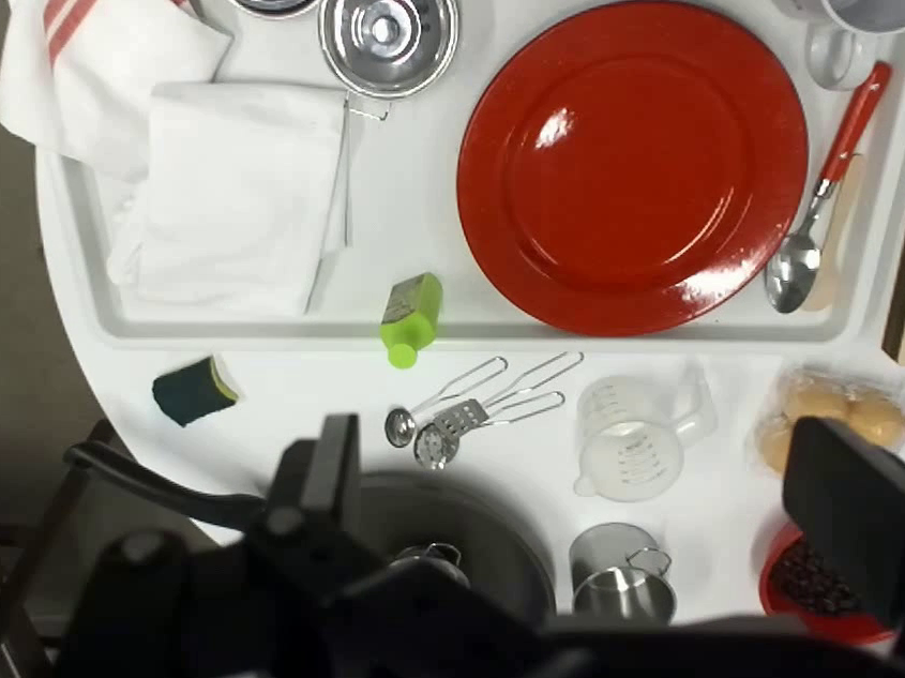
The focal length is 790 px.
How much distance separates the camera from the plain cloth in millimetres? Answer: 606
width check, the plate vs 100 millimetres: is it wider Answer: Yes
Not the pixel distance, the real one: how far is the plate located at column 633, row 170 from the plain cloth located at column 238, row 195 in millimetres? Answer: 303
